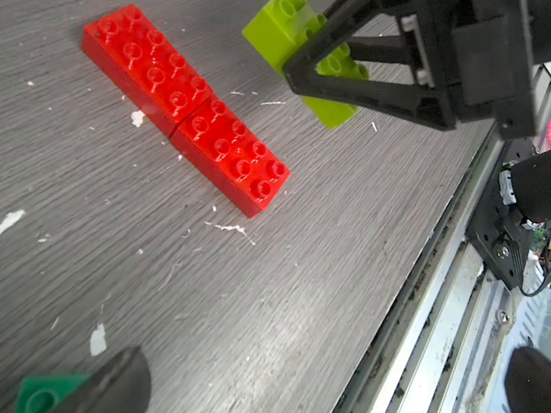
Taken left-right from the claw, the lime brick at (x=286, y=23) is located 0.016 m to the left.
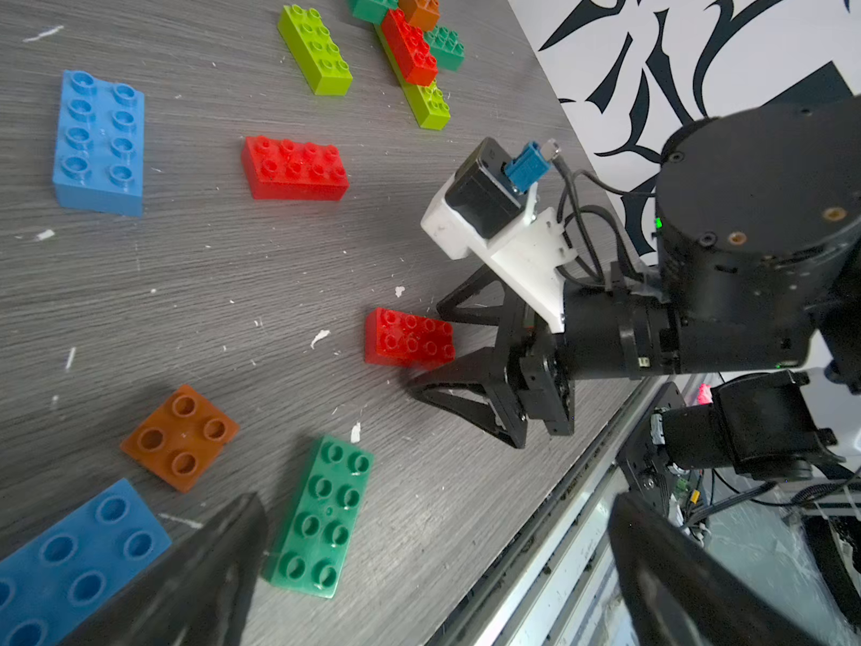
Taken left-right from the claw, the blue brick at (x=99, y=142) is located 0.163 m to the left.
